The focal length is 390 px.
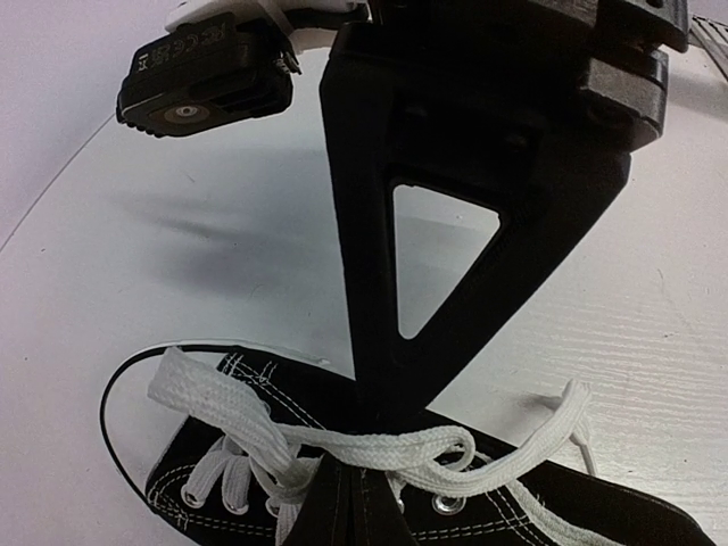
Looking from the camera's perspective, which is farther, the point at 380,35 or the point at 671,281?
the point at 671,281

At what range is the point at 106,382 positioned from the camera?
0.19 m

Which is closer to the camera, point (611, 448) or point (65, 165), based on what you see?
point (611, 448)

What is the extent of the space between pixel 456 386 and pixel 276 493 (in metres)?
0.09

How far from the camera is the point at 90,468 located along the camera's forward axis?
15.7 centimetres

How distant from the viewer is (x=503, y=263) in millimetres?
76

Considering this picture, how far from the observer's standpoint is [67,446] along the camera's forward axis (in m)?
0.17

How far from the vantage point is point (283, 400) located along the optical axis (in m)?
0.13

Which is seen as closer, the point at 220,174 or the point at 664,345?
the point at 664,345

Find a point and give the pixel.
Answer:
(382, 415)

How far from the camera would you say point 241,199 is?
0.25 meters

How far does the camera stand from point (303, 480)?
9.4cm

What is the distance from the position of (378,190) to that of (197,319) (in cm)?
15.9

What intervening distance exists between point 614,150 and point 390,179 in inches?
1.88

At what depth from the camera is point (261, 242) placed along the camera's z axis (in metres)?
0.22

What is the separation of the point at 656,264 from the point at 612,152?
153 mm

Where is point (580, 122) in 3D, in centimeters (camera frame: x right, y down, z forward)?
(4.3, -2.7, 6.1)

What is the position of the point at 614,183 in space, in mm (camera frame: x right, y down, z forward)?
(51, -16, 62)
